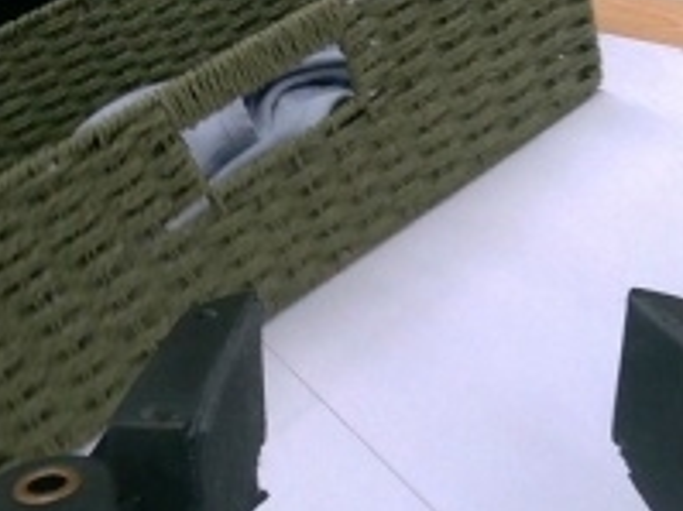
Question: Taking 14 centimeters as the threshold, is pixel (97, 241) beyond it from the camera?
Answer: Yes

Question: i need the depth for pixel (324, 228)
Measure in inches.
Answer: 14.0 inches

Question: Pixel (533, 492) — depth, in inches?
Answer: 9.5 inches

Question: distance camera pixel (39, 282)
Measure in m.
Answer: 0.296 meters

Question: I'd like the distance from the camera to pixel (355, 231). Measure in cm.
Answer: 36.6 centimeters

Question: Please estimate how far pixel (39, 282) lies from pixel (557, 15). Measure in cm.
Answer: 28.1 centimeters

